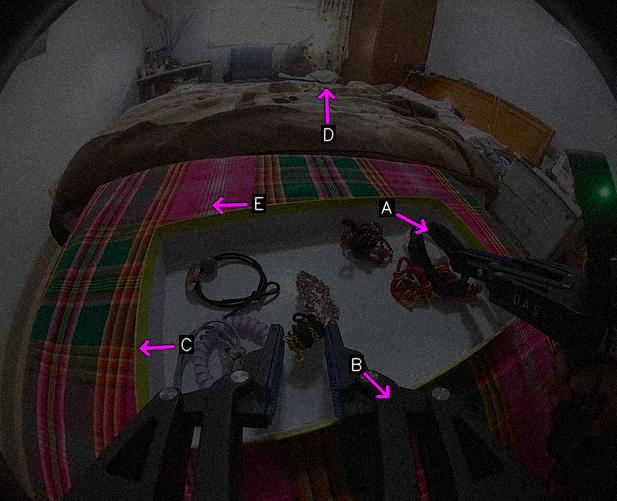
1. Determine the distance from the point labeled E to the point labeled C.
~6.6 inches
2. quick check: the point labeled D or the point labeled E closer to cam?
The point labeled E
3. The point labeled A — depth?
~7.2 inches
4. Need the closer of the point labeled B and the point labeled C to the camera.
The point labeled B
